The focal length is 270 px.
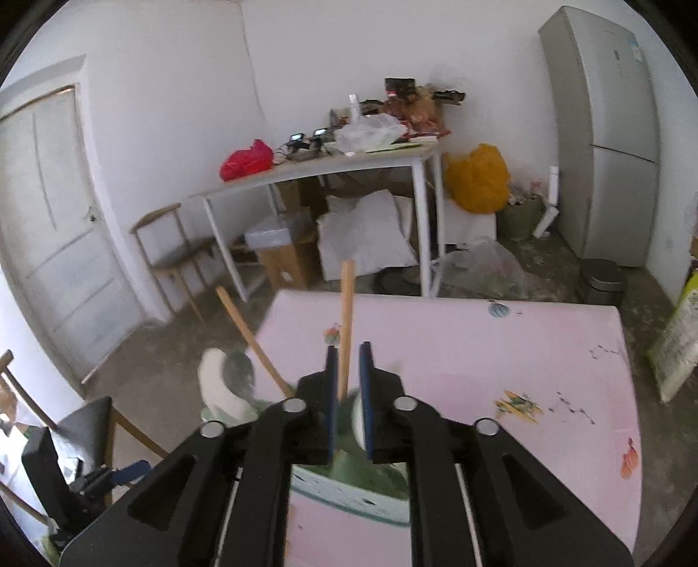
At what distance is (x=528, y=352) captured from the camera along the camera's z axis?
0.331m

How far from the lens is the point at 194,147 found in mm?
1558

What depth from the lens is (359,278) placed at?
1.538m

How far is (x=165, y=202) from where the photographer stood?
1.438 metres

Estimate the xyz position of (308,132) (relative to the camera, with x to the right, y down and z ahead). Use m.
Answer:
(-0.319, -1.340, 2.020)

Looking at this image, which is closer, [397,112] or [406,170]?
[397,112]

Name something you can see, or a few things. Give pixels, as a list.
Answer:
- stick (347, 323)

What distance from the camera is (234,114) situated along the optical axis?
1818 millimetres

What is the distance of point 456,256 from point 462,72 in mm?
1390

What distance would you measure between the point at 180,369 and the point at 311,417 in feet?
4.545

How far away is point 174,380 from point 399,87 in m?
2.072

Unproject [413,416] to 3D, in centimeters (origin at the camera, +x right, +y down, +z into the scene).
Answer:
(2.0, 3.8, 7.1)

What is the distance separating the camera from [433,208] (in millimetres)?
1556

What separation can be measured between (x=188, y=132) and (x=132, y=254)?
0.967m

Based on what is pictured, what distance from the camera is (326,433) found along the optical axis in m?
0.071

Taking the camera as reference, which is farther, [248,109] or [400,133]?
[248,109]

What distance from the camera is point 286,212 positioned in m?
1.609

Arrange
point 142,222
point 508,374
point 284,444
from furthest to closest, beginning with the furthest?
point 142,222, point 508,374, point 284,444
